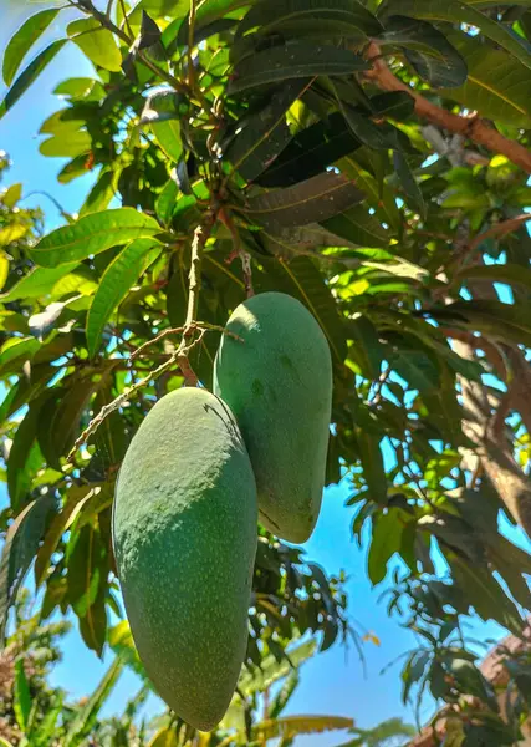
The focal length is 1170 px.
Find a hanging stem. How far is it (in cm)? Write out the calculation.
Location: (184, 340)
Endpoints: (72, 460), (217, 208)
Apparent span = √((217 − 72)² + (460 − 208)²) = 291 px
Actual span ≈ 16.0 cm
Distance = focal length × actual span ÷ apparent span = 1170 × 16.0 ÷ 291 = 64.3 cm
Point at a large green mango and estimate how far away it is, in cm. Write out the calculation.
Location: (188, 550)
Endpoints: (183, 389), (195, 727)
Apparent span = √((195 − 183)² + (727 − 389)²) = 338 px
Actual span ≈ 14.9 cm
Distance = focal length × actual span ÷ apparent span = 1170 × 14.9 ÷ 338 = 51.6 cm
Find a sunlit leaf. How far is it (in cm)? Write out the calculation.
Location: (93, 235)
Endpoints: (32, 254), (152, 218)
Apparent span = √((152 − 32)² + (254 − 218)²) = 125 px
Actual span ≈ 8.4 cm
Distance = focal length × actual span ÷ apparent span = 1170 × 8.4 ÷ 125 = 78.6 cm
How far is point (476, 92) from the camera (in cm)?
86.2
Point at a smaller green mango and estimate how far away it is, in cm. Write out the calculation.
Location: (279, 405)
Endpoints: (264, 293), (299, 542)
Apparent span = √((299 − 264)² + (542 − 293)²) = 251 px
Actual span ≈ 13.1 cm
Distance = focal length × actual span ÷ apparent span = 1170 × 13.1 ÷ 251 = 61.1 cm
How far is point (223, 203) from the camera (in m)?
0.803
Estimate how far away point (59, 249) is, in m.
0.774
